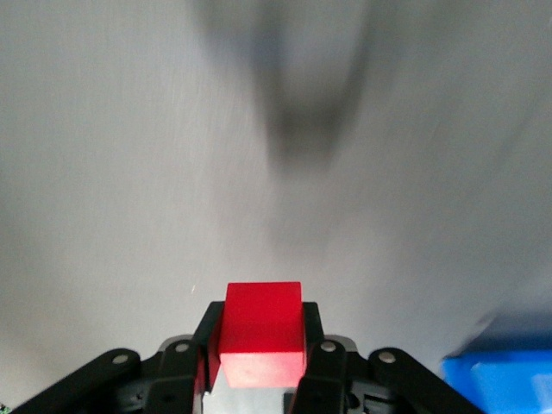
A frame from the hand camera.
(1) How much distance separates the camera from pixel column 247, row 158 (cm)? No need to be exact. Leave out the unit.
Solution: 20
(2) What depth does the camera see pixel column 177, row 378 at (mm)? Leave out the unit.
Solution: 96
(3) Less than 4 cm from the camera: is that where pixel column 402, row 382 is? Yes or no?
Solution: No.
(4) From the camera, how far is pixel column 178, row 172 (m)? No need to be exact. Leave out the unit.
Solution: 0.21
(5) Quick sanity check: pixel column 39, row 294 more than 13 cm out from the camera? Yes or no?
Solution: Yes.
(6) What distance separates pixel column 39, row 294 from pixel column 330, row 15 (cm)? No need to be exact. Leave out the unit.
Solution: 31
